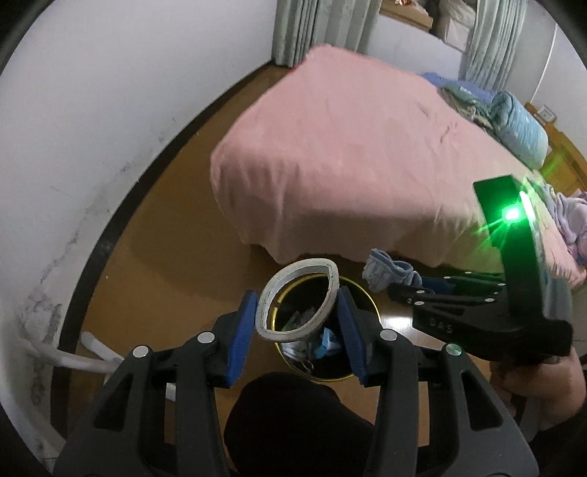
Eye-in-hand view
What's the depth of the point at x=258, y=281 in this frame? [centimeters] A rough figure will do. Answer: The point at x=258, y=281 sits about 73 centimeters away.
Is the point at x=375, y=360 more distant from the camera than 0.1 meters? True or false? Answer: False.
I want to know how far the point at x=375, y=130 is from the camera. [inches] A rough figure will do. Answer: Roughly 23 inches from the viewpoint.
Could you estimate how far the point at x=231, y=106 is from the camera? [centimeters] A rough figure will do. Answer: That's 138 centimeters.
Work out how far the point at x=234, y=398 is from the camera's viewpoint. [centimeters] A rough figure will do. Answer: Close to 52 centimeters.
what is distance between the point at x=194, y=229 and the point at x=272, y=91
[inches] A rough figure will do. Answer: About 23 inches, straight-line.
